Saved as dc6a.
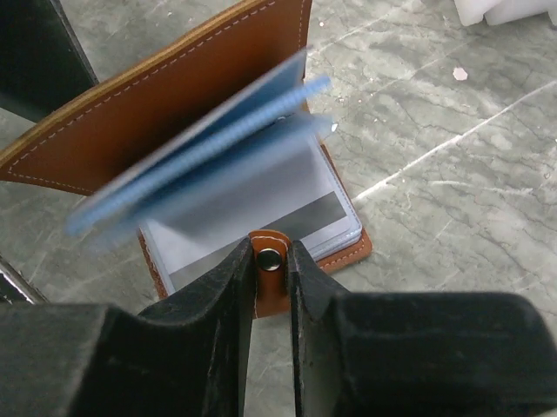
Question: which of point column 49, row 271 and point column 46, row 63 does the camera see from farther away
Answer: point column 49, row 271

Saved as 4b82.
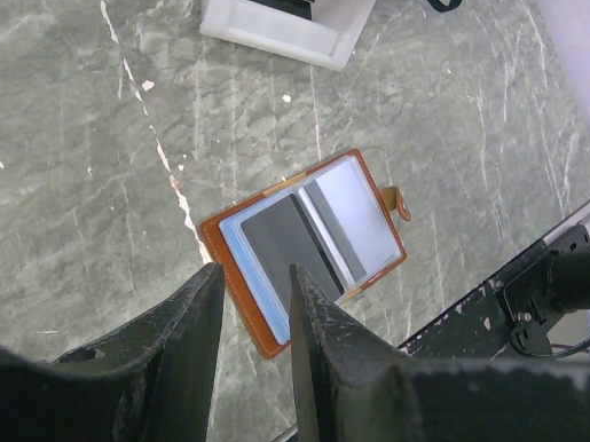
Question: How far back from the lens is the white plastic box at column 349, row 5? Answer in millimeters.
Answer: 349 millimeters

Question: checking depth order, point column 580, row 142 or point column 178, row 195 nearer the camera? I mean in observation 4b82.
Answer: point column 178, row 195

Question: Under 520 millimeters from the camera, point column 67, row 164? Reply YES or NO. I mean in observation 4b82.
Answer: YES

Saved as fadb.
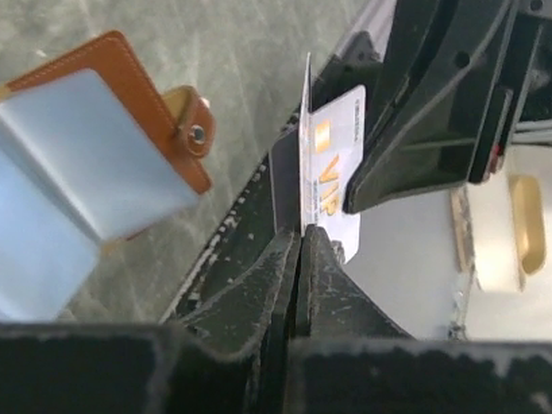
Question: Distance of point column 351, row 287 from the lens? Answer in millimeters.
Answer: 96 millimeters

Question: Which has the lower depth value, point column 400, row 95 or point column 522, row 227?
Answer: point column 400, row 95

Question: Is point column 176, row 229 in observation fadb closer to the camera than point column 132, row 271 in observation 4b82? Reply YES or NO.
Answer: NO

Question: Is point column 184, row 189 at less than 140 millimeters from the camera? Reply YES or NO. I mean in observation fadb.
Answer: NO

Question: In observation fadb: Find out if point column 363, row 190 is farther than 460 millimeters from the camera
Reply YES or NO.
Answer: NO

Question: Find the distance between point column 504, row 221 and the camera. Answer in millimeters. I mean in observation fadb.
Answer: 951 millimeters

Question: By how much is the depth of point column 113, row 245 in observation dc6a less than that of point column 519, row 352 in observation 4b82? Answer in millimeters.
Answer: 266 millimeters

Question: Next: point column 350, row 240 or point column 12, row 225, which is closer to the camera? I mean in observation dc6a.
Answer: point column 350, row 240

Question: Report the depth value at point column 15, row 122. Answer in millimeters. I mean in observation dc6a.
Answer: 192 millimeters

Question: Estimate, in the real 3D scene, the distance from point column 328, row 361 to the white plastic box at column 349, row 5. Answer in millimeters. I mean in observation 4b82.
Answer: 340 millimeters

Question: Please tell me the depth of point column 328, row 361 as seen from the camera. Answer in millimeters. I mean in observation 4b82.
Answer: 70 millimeters

